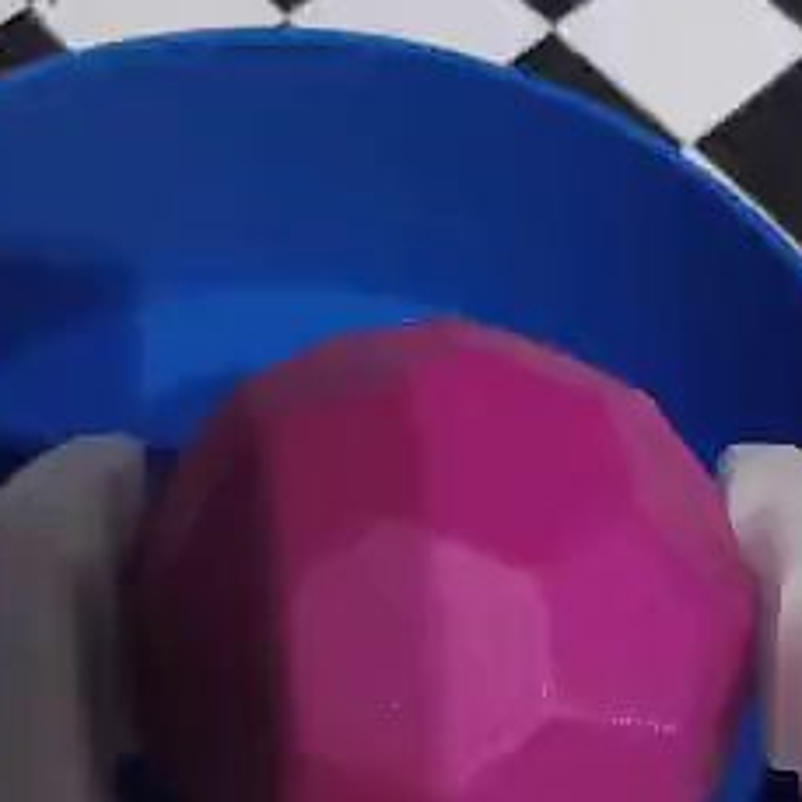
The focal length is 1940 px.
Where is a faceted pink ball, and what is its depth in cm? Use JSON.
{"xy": [446, 586], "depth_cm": 9.6}
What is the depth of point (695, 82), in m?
0.20
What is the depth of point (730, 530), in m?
0.11
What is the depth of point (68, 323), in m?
0.18
